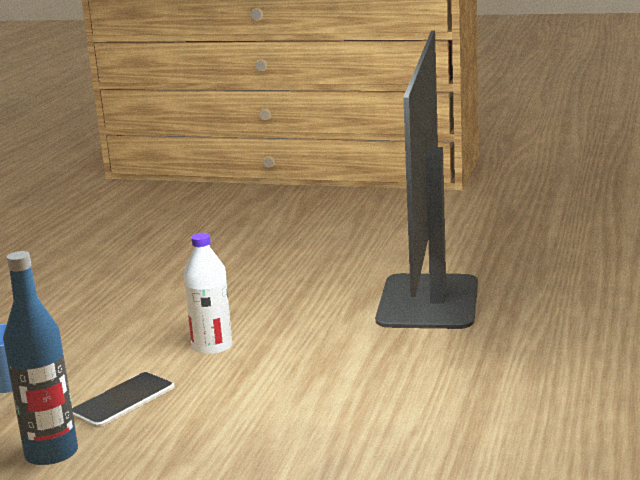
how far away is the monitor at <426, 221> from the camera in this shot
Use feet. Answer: Along the camera's viewing axis, the monitor at <426, 221> is 6.2 ft out.
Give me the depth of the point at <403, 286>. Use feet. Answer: In camera coordinates, the point at <403, 286> has a depth of 6.7 ft.
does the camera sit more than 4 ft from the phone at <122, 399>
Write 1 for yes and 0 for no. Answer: 1
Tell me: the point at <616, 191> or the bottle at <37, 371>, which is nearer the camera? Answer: Of the point at <616, 191> and the bottle at <37, 371>, the camera is closer to the bottle at <37, 371>.
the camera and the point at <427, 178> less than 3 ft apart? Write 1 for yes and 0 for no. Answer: 0
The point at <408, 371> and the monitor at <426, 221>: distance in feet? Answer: The actual distance between the point at <408, 371> and the monitor at <426, 221> is close to 0.9 ft.
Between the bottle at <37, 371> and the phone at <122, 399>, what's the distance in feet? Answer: A straight line from the bottle at <37, 371> to the phone at <122, 399> would be 0.7 ft long.
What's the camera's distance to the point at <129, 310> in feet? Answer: In camera coordinates, the point at <129, 310> has a depth of 6.7 ft.
